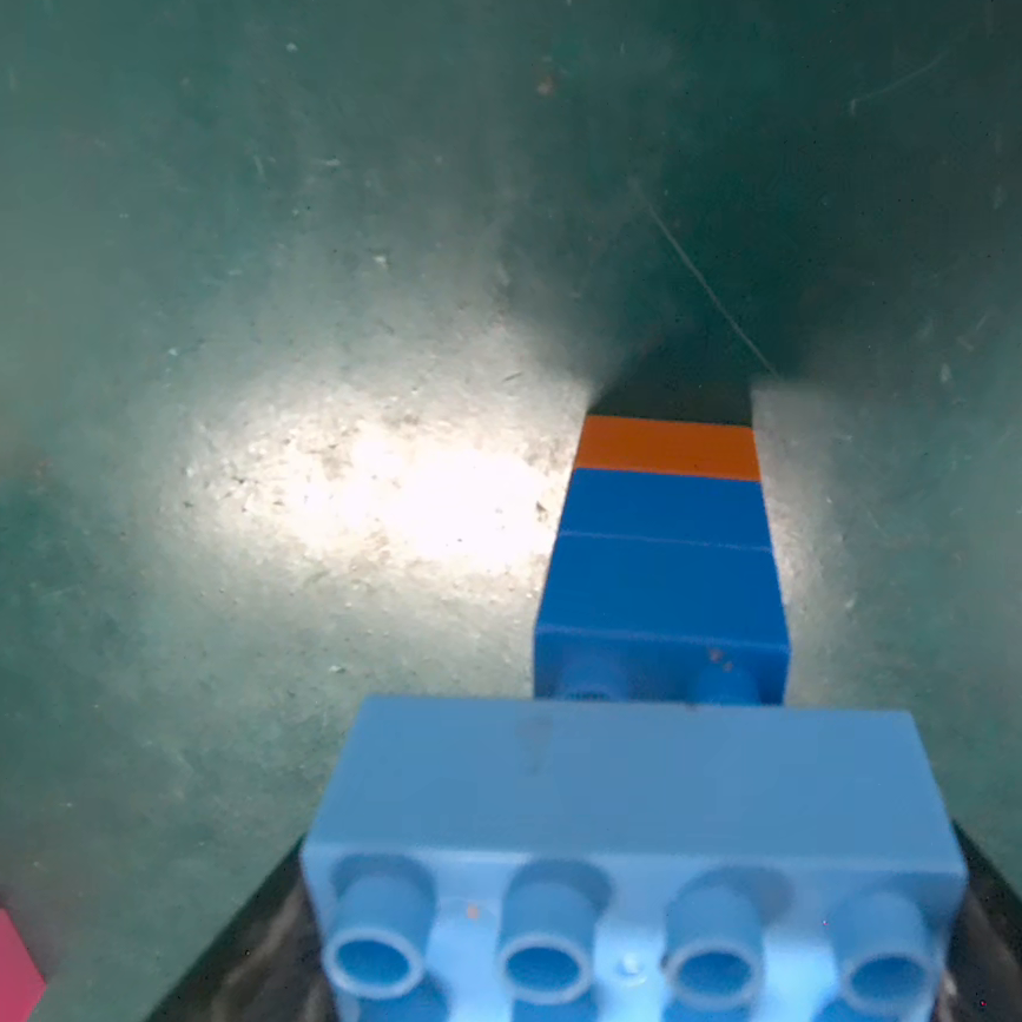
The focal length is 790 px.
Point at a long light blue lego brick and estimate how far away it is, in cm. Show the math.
Position in the image: (665, 887)
Edge pixels: (310, 894), (953, 915)
Span in pixels = √((953 - 310)² + (915 - 894)²) = 643 px
Physical span ≈ 6.1 cm
Distance = focal length · physical span / span in pixels = 790 · 6.1 / 643 = 7.5 cm
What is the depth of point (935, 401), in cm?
14.7
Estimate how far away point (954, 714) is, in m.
0.17
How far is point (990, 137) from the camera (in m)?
0.13
